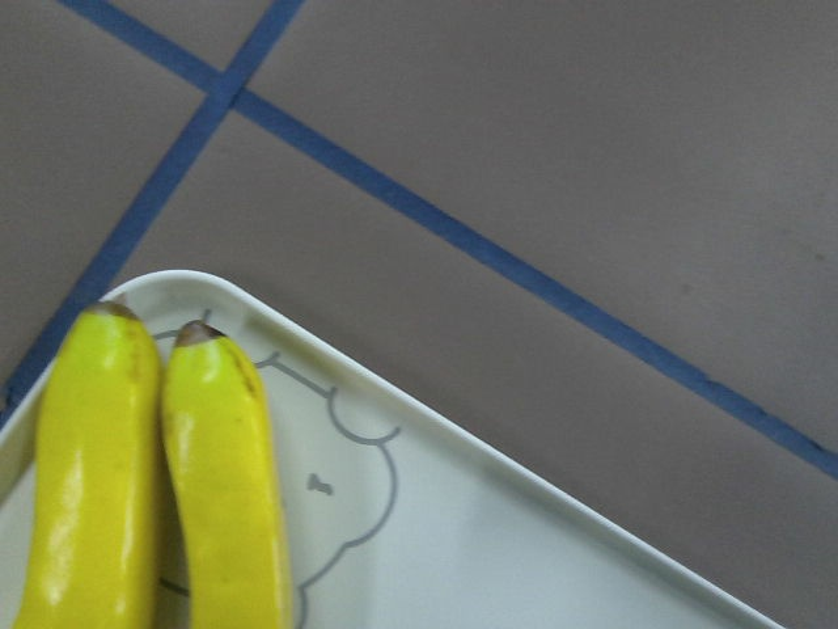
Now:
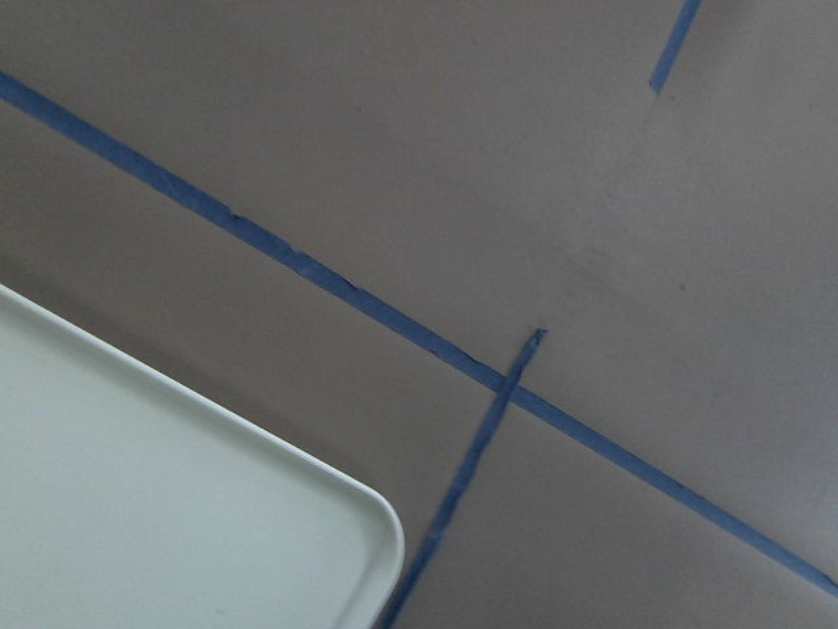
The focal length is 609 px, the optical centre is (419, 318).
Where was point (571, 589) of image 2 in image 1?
out of view
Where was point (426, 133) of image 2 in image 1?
out of view
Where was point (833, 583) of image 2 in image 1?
out of view
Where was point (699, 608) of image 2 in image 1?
out of view
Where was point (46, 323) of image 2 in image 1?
[586, 516]
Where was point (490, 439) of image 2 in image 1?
out of view
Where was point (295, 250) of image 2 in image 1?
[782, 420]
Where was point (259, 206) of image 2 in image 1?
[749, 376]
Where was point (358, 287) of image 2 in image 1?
out of view
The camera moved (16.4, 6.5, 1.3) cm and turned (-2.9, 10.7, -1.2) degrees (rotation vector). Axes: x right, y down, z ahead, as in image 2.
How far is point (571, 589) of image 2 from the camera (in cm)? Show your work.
In image 1: out of view, so can't triangulate
Estimated depth ≈ 33.5 cm
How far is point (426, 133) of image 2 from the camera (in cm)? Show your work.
In image 1: out of view, so can't triangulate
Estimated depth ≈ 30.9 cm
